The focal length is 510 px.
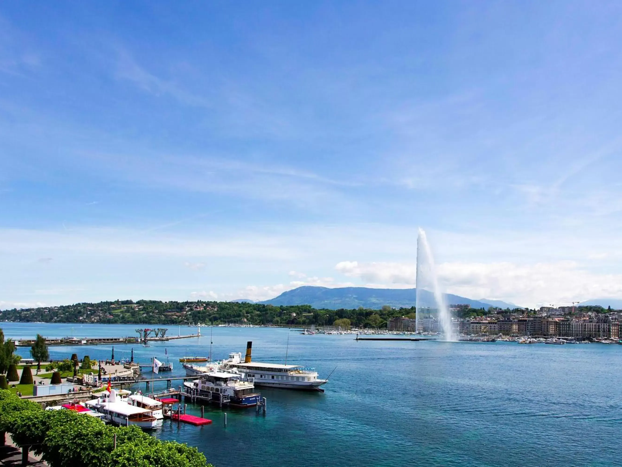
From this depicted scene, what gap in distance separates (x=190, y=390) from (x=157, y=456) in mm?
38142

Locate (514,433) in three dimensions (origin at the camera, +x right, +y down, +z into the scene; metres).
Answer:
(17.80, 17.53, 45.32)

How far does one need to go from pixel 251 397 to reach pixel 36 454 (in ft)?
94.8

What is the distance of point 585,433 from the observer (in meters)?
46.0

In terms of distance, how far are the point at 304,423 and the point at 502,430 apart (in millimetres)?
17760

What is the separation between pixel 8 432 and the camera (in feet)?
99.3

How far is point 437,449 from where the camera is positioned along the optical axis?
39634mm

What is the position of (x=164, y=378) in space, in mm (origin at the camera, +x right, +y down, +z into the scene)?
(-19427, 19240, 67306)

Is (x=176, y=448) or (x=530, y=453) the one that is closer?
(x=176, y=448)

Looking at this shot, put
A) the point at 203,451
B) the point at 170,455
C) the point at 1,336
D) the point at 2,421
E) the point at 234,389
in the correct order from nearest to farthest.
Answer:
the point at 170,455 < the point at 2,421 < the point at 203,451 < the point at 234,389 < the point at 1,336

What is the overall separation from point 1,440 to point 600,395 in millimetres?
67418

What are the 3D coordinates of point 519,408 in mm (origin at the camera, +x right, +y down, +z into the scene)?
(22805, 19205, 56718)

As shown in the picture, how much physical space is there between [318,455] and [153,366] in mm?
49014

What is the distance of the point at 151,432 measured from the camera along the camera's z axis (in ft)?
140

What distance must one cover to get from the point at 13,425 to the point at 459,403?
4594 centimetres

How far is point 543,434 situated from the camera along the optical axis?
4542cm

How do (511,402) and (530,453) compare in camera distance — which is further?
(511,402)

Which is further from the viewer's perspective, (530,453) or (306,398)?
(306,398)

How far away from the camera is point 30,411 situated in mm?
30249

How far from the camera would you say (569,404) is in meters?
60.1

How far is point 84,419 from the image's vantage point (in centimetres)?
2766

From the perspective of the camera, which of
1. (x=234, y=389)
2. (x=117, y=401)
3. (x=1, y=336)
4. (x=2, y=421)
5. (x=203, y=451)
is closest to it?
(x=2, y=421)

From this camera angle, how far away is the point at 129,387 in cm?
6247
